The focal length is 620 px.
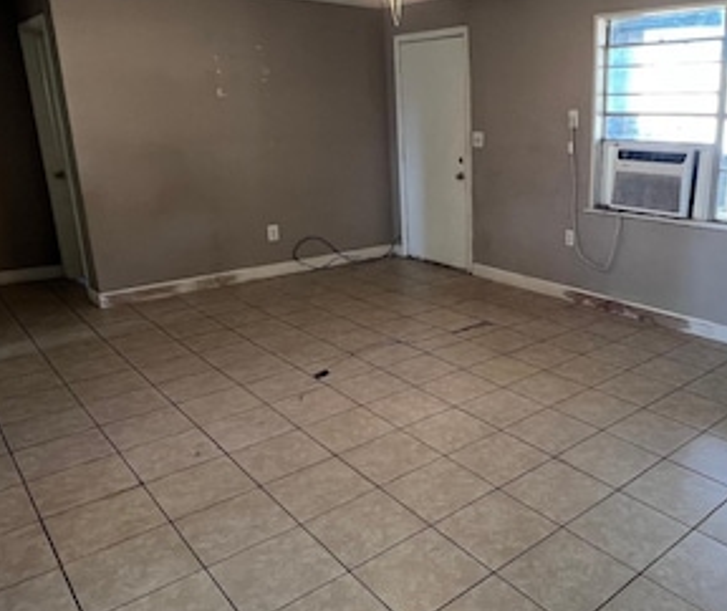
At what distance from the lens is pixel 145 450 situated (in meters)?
3.09

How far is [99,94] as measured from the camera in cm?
482

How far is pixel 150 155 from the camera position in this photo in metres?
5.11

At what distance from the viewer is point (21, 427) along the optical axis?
342 cm

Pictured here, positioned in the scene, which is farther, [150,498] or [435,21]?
[435,21]

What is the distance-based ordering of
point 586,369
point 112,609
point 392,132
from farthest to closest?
point 392,132 > point 586,369 > point 112,609

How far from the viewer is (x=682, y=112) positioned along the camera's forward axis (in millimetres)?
3432

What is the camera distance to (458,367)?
3.60m

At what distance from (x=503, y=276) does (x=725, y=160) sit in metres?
2.11

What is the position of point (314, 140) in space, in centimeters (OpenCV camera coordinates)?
(-35, -148, 566)

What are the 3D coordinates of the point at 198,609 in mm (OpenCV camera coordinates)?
(-452, 912, 2125)

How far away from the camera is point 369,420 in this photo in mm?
3122

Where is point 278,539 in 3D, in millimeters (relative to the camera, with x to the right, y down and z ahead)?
(-250, 811, 2379)

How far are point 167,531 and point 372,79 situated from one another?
443 cm

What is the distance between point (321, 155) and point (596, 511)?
14.0 ft

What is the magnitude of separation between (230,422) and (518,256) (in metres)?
2.63

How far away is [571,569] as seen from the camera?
1.99m

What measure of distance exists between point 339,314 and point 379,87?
2.41m

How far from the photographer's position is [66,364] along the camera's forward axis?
416cm

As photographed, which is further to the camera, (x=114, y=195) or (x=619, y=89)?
(x=114, y=195)

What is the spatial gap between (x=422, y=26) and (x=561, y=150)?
1849 millimetres

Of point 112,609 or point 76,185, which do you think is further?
point 76,185

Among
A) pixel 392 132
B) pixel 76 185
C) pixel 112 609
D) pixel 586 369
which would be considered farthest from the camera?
pixel 392 132
